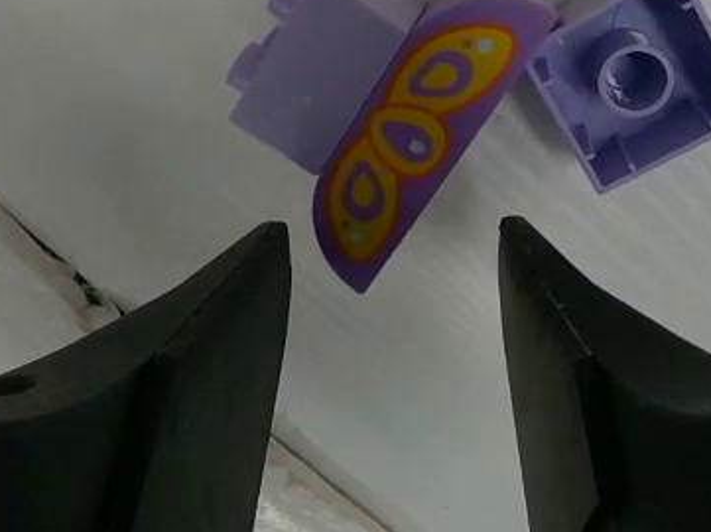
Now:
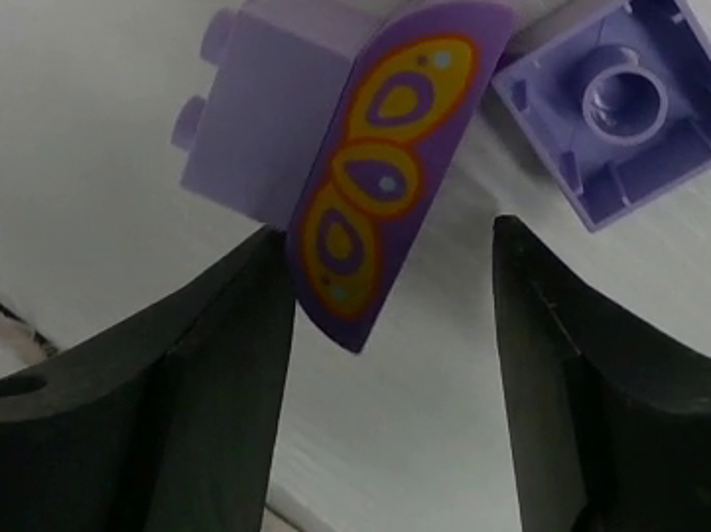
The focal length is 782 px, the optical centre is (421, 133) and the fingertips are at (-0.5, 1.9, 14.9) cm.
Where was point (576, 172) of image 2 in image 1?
[587, 140]
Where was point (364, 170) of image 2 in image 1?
[398, 132]
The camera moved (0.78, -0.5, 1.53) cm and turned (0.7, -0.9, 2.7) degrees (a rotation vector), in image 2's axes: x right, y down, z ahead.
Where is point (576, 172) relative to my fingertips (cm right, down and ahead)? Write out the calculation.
Match in image 1: (587, 140)
Lens distortion: small
Without the rotation = (587, 140) rotated by (-0.7, 0.9, -2.7) degrees = (600, 141)
Shift in y = 141 - 172 = -31 px
Pixels from centre = 141 - 133 = 8 px
Depth = (focal length * move down - pixels from centre * move ahead) / shift = (782 * (-0.5) - 8 * 1.53) / (-31) = (-391 - 12.24) / (-31) = -403.24 / (-31) = 13.0 cm
Right of the camera = (x - centre x) * depth / focal length = (576 - 421) * 13.0 / 782 = 2.6 cm
Down from the camera = (y - centre y) * depth / focal length = (172 - 133) * 13.0 / 782 = 0.6 cm
From the fingertips = (right, down, depth) - fingertips = (2.6, 0.6, 13.0) - (-0.5, 1.9, 14.9) = (3.1, -1.3, -1.9) cm
Is that point where the fingertips would close? no
